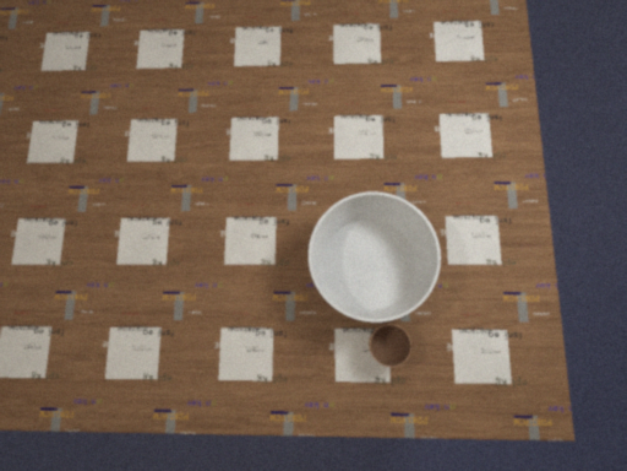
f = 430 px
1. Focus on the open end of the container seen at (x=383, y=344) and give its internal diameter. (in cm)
Roughly 6 centimeters.
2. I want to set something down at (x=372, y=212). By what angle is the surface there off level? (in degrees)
Roughly 72°.
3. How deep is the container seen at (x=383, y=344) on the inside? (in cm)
Roughly 4 centimeters.
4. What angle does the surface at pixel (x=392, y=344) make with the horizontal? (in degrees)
Roughly 0°.
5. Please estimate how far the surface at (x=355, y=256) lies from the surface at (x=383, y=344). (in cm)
Roughly 14 centimeters.
